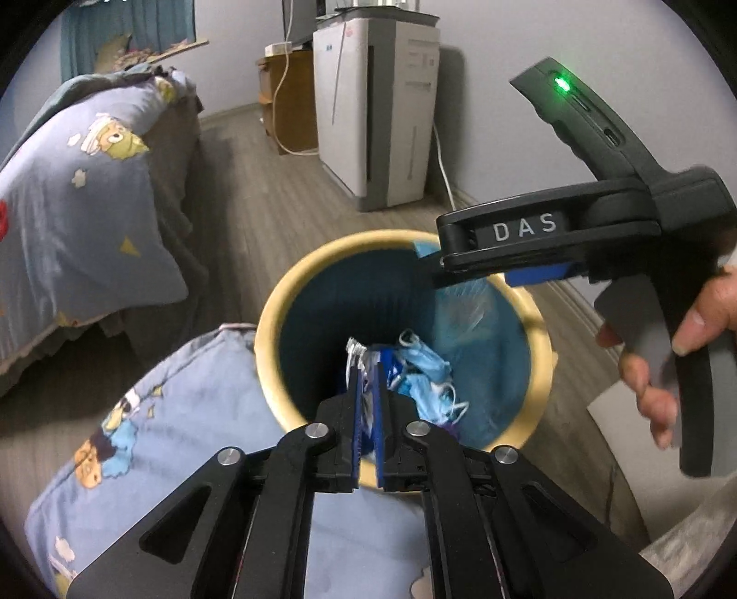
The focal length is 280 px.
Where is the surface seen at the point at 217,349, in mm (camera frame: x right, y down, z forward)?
(-143, 43, 239)

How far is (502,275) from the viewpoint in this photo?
26.8 cm

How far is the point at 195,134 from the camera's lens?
1.218 m

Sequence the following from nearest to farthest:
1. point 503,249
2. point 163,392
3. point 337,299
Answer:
1. point 503,249
2. point 163,392
3. point 337,299

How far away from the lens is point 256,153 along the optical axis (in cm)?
117.4

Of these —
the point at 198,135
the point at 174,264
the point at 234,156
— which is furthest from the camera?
the point at 198,135

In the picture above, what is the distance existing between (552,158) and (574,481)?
0.635 m

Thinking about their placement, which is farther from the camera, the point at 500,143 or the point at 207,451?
the point at 500,143

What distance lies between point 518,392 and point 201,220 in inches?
38.17

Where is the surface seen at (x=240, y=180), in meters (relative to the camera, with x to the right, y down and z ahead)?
(-0.513, -0.496, 0.978)

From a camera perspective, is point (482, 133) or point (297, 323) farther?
point (482, 133)

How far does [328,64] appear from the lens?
1.911 ft

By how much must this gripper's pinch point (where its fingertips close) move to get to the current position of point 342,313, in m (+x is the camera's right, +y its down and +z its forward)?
(-0.032, -0.024, 0.209)

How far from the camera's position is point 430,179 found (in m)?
0.843

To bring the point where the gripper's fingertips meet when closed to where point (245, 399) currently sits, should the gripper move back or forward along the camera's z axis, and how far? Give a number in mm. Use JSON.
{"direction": "forward", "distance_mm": 78}

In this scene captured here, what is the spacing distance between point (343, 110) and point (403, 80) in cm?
18.2

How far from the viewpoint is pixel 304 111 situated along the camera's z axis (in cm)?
101.4

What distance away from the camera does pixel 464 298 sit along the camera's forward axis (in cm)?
32.1

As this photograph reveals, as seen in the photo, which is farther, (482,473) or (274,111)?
(274,111)

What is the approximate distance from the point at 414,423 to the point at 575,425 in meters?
0.531

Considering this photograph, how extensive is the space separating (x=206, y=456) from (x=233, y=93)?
2984 mm

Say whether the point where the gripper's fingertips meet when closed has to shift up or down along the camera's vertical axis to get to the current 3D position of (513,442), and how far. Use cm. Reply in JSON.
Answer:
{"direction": "down", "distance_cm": 6.2}

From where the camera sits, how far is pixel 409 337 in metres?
0.407

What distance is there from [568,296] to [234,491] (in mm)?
690

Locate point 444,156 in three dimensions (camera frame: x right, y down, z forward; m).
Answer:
(0.230, -0.447, 0.758)

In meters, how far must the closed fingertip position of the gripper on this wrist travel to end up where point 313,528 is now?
0.126

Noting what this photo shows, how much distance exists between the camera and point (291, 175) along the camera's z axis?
977 millimetres
